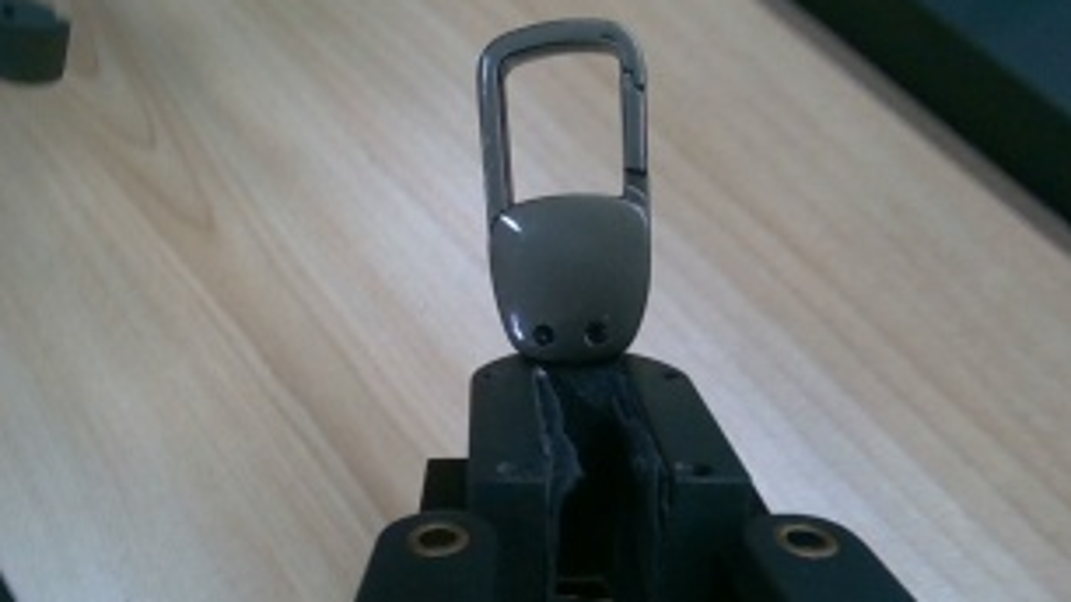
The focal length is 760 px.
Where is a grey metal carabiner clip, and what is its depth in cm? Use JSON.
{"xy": [568, 239], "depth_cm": 8.5}
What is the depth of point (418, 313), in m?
0.224
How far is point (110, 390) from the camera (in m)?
0.219
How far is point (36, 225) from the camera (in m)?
0.238
